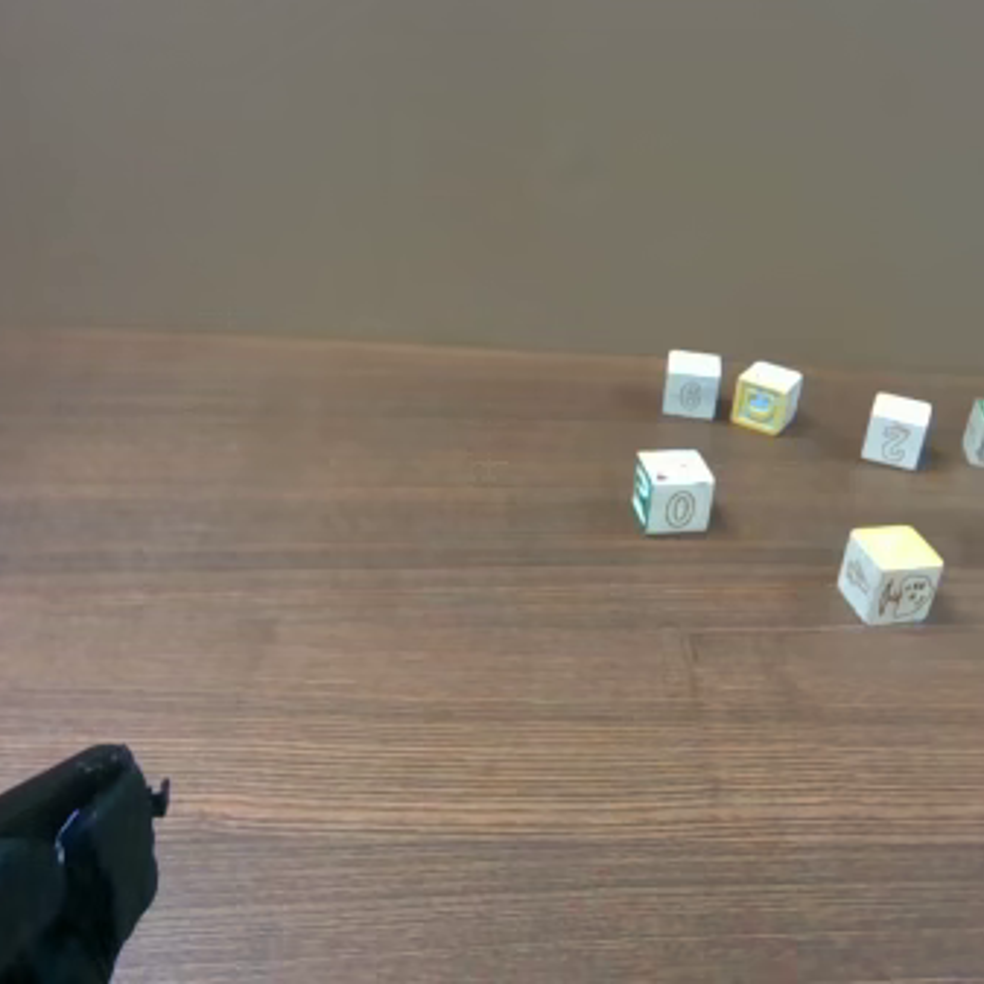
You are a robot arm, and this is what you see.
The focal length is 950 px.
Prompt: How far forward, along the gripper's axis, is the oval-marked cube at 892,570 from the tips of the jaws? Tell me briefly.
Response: Close to 0.262m.

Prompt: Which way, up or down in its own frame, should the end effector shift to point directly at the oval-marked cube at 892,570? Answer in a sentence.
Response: It's down.

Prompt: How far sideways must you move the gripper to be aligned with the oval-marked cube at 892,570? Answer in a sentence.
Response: That's 0.115m to the right.

